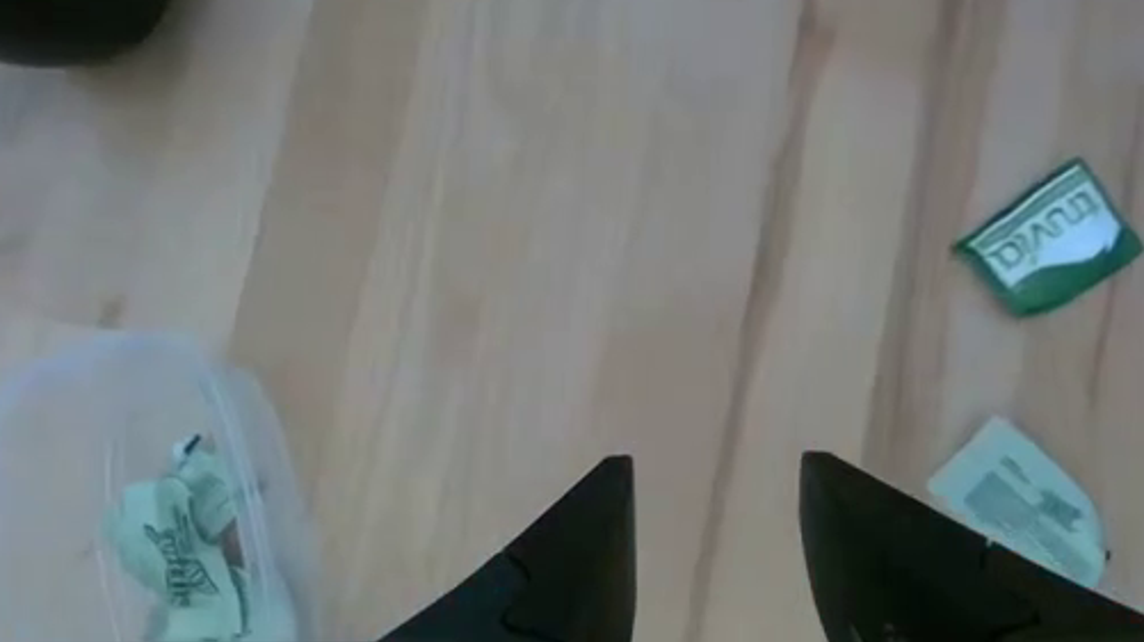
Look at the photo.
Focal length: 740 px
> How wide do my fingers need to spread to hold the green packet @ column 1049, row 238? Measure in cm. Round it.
I'd estimate 5 centimetres.
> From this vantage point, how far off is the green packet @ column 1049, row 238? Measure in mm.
Maybe 247 millimetres.
